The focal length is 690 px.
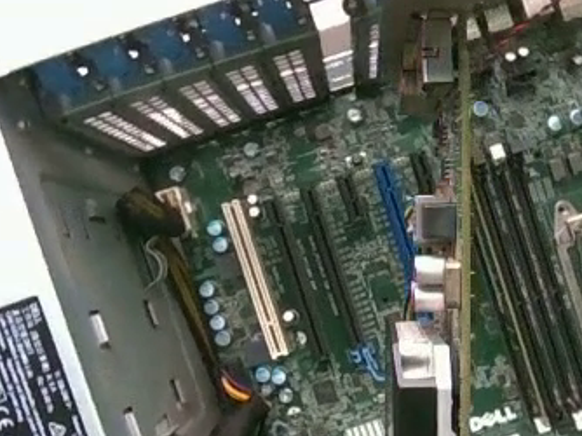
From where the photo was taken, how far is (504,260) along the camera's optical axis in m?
0.357

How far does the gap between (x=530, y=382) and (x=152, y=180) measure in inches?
9.13

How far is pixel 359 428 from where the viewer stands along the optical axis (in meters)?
0.361

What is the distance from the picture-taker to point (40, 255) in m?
0.240

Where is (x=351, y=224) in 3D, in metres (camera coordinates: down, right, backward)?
(0.003, 0.033, -0.371)

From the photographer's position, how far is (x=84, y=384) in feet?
0.774

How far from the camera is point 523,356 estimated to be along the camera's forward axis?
354mm

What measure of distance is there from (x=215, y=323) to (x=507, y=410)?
166 millimetres

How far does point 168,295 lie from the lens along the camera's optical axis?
1.169 feet

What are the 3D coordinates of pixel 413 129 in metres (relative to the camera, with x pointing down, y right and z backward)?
(-0.048, 0.067, -0.372)

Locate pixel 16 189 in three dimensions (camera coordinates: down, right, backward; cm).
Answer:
(-0.9, -9.0, -24.2)

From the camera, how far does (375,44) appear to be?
1.009ft

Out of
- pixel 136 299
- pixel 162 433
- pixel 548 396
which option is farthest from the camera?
pixel 548 396

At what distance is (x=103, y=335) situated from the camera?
260mm

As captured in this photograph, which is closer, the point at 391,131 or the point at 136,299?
the point at 136,299

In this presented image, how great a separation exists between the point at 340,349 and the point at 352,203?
0.262ft

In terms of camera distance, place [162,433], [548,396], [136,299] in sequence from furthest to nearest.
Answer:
1. [548,396]
2. [136,299]
3. [162,433]

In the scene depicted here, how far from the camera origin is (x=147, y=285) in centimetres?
33.4

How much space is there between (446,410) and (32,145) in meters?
0.193

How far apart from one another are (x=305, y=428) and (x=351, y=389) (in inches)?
1.28

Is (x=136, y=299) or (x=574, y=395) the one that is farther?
(x=574, y=395)

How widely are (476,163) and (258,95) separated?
11.4cm

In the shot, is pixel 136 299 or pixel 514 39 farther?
pixel 514 39
